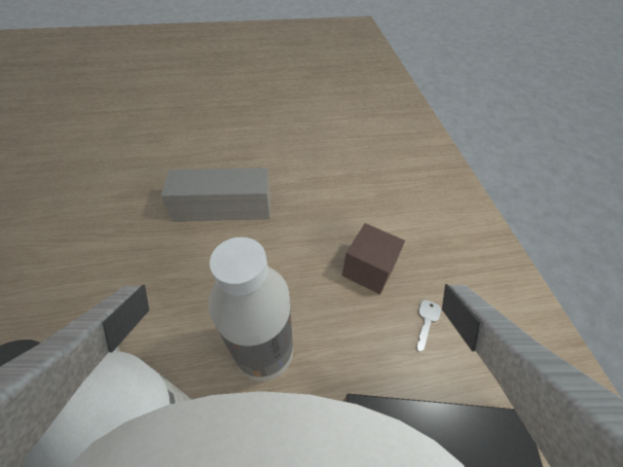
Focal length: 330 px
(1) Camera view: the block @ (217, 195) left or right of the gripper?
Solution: left
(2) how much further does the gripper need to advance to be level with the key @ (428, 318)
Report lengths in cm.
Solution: 16.9 centimeters
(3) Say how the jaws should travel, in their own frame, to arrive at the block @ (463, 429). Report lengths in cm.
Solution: 11.5 centimeters to the right, 14.7 centimeters down and 7.4 centimeters forward
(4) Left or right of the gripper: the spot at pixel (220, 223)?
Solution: left
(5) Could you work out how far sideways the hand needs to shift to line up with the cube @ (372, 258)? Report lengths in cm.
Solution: 6.4 centimeters to the right
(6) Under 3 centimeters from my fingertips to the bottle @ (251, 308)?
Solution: no
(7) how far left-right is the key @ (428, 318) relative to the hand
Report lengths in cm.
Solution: 11.9 centimeters to the right
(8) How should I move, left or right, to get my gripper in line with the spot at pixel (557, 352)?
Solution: right
